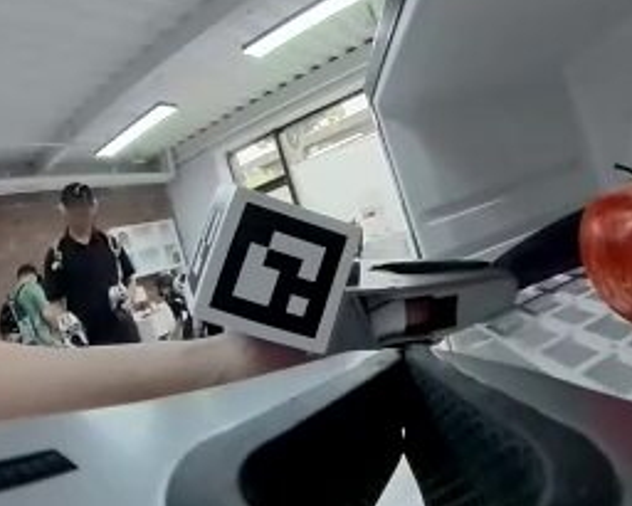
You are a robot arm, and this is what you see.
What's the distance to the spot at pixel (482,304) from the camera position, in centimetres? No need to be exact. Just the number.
22
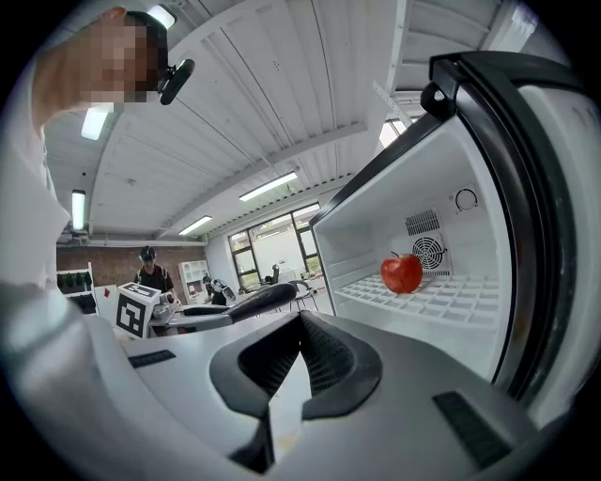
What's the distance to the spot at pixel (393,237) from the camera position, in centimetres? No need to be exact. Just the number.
38
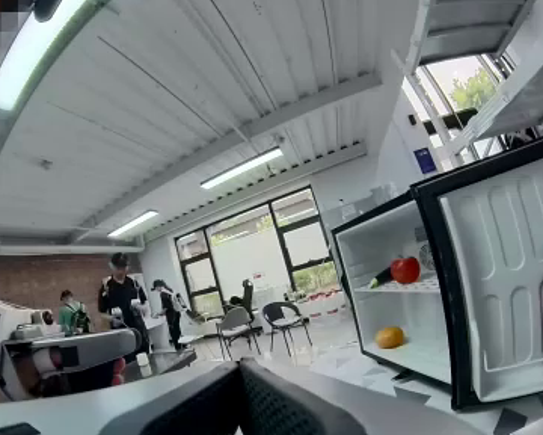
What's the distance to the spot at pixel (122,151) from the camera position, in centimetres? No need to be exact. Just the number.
230
